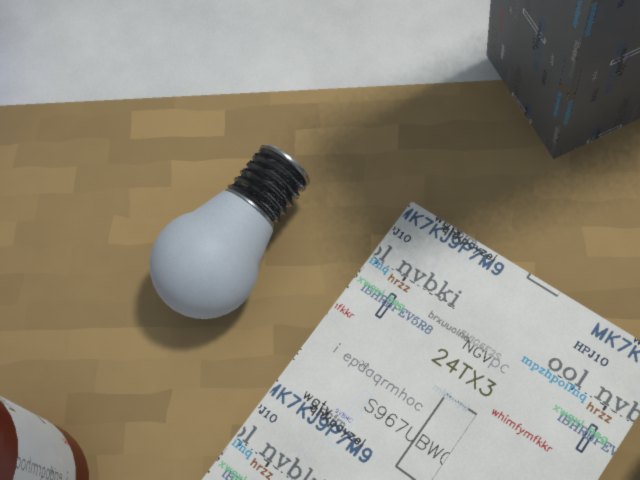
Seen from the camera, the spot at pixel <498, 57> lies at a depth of 40.0 cm.
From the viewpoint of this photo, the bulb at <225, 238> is 35.4 cm away.
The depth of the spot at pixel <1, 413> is 30.0 cm.
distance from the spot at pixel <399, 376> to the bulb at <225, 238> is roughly 8.4 cm
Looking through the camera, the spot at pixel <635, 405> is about 34.0 cm away.
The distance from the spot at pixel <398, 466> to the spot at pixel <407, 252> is 8.4 cm.
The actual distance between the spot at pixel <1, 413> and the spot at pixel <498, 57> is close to 24.5 cm.
